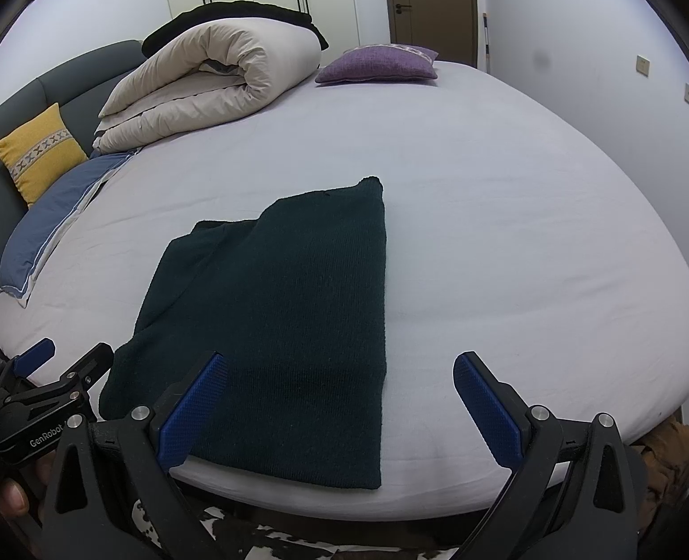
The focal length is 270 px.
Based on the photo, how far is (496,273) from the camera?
0.779 ft

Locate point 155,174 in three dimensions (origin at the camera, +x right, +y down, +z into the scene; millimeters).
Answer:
(-477, -267, 532)

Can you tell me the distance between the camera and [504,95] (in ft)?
1.951

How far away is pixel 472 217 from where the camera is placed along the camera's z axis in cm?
28.8

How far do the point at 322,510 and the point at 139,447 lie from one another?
0.146 m

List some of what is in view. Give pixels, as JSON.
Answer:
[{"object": "dark green sweater", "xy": [281, 319]}]

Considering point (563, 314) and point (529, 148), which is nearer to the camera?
point (563, 314)

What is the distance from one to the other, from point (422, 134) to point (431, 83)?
0.469 meters

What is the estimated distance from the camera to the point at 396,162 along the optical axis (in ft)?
1.252

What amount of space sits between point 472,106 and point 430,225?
1.639 feet

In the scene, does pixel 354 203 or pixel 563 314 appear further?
pixel 354 203

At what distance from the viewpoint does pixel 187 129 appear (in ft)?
2.188

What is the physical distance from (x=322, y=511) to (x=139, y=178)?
80.9 centimetres

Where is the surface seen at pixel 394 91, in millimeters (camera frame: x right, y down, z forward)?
(146, -543, 641)

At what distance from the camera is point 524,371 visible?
0.175 meters

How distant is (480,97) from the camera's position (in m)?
0.580

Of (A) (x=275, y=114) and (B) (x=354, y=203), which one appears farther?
(A) (x=275, y=114)

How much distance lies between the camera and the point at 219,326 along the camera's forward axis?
21.3 cm
